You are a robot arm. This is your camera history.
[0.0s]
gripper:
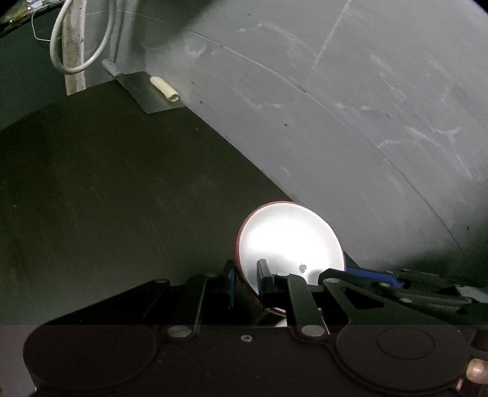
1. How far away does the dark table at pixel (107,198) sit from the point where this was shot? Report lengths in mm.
~243 mm
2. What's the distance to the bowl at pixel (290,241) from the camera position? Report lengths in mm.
~187 mm
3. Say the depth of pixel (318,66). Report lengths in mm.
~213 mm
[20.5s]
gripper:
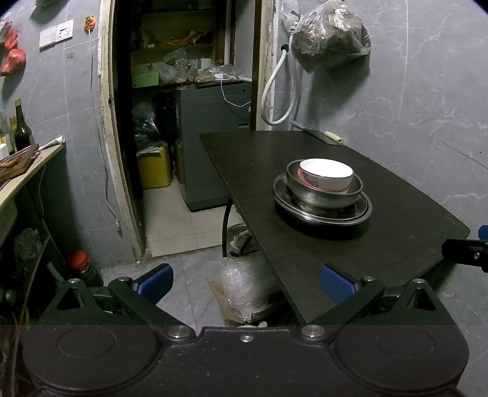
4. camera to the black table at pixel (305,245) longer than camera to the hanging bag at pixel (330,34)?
no
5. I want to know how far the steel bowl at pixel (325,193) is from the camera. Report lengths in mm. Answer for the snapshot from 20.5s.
~303 mm
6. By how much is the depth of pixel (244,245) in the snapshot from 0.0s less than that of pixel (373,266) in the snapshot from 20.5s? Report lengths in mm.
97 mm
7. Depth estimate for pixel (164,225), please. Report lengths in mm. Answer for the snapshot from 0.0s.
~251 mm
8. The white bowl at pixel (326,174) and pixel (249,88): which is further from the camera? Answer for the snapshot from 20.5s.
pixel (249,88)
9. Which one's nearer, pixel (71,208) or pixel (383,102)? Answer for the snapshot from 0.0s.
pixel (383,102)
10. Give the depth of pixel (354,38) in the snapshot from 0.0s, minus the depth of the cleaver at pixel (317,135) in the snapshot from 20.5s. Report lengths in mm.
-623 mm
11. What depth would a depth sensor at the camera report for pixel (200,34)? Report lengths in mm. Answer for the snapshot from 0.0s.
~284 mm
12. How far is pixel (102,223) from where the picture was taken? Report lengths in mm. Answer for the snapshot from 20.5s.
~1013 mm
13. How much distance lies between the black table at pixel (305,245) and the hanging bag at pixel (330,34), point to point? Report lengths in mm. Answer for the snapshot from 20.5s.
~632 mm
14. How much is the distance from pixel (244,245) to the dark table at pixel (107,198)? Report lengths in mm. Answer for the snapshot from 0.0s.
~190 mm
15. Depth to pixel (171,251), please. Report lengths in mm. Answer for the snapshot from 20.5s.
~1316 mm
